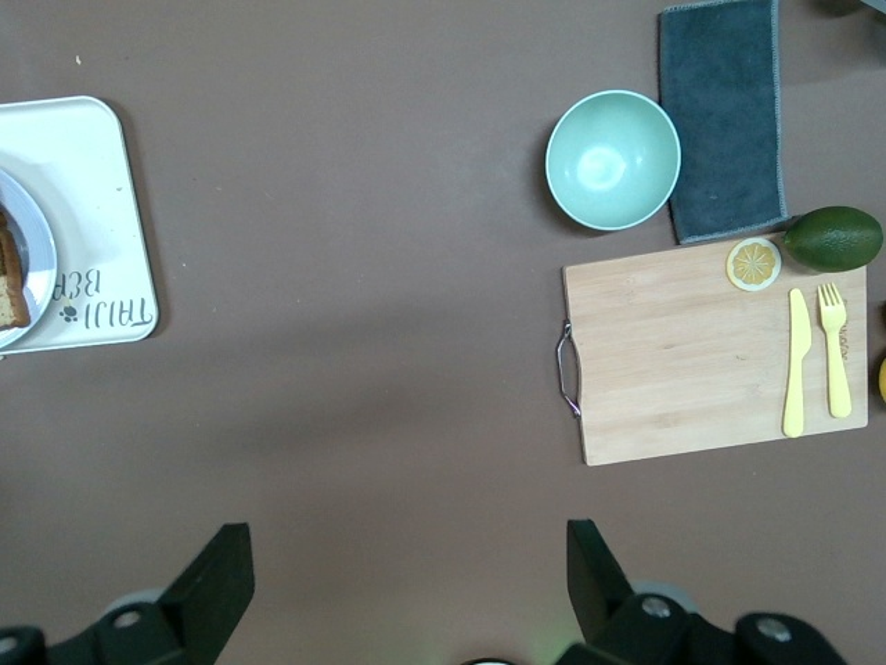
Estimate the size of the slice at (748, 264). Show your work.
Real size ≈ 5.9 cm
Endpoints: (727, 264), (781, 264)
Size in the image = 781 - 727 = 54 px
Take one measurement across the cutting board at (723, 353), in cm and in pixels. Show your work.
Real size ≈ 23.6 cm
Endpoints: (708, 244), (736, 444)
Size in the image = sqrt((736 - 708)^2 + (444 - 244)^2) = 202 px
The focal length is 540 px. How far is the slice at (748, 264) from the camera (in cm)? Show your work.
Distance from the camera = focal length * real size / size in the image = 540 * 5.9 / 54 = 59.0 cm
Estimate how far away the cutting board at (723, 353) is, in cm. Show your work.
Distance from the camera = focal length * real size / size in the image = 540 * 23.6 / 202 = 63.1 cm
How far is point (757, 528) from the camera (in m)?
0.648
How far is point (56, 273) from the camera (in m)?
0.604
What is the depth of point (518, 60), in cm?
55.7
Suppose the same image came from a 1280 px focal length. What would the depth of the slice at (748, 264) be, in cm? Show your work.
Distance from the camera = focal length * real size / size in the image = 1280 * 5.9 / 54 = 139.9 cm
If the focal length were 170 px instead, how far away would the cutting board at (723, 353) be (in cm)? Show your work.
Distance from the camera = focal length * real size / size in the image = 170 * 23.6 / 202 = 19.9 cm
